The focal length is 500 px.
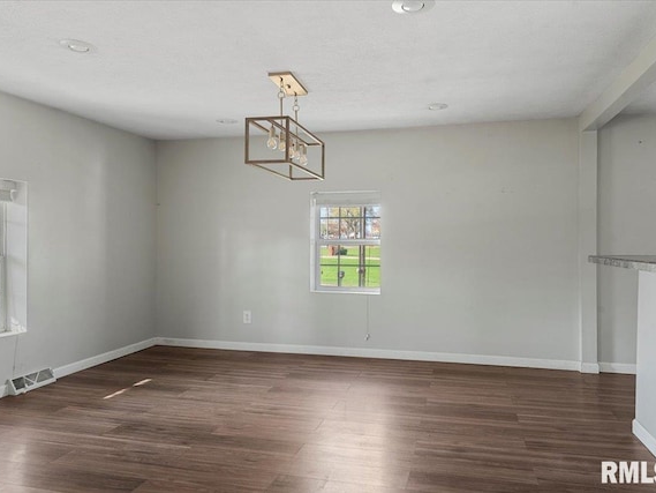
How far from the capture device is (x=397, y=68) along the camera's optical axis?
344 cm

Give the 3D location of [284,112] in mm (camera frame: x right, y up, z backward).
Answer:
(-398, 1214, -4549)

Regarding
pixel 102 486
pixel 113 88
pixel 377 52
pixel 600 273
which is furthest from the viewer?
pixel 600 273

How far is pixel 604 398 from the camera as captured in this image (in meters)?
3.98

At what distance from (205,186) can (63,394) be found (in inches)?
106

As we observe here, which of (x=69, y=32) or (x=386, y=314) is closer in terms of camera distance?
(x=69, y=32)

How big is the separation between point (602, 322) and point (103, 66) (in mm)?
4826

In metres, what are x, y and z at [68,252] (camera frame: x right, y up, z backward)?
(-2.44, -0.05, -4.71)

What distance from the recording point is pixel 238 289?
576 cm

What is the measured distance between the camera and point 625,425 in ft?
11.2

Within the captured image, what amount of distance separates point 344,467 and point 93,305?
338cm

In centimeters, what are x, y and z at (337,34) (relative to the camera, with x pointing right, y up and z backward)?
(5, 121, -285)

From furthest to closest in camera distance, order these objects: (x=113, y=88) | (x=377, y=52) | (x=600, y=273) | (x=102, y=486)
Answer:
(x=600, y=273), (x=113, y=88), (x=377, y=52), (x=102, y=486)

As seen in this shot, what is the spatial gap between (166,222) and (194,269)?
2.20 ft

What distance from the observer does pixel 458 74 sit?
11.7 ft

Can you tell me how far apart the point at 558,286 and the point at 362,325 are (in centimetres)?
200

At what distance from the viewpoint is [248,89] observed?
391 centimetres

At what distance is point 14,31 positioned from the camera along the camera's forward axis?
9.30 ft

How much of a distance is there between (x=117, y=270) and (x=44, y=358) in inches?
47.5

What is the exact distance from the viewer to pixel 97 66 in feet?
11.2

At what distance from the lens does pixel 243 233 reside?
574 cm

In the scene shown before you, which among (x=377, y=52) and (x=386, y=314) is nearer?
(x=377, y=52)

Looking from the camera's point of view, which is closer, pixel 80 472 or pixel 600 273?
pixel 80 472
